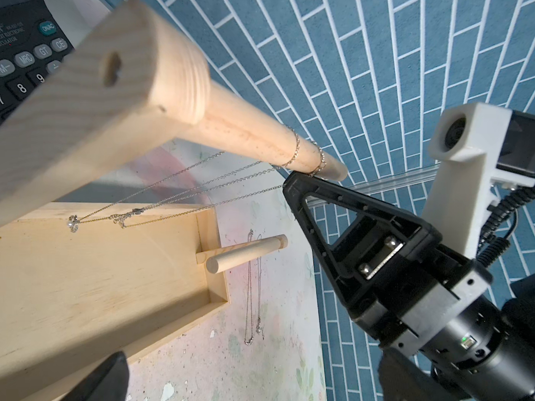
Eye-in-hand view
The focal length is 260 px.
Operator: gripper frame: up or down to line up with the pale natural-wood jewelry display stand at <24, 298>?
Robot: down
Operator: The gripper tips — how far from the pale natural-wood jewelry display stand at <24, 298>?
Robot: 22.9 cm
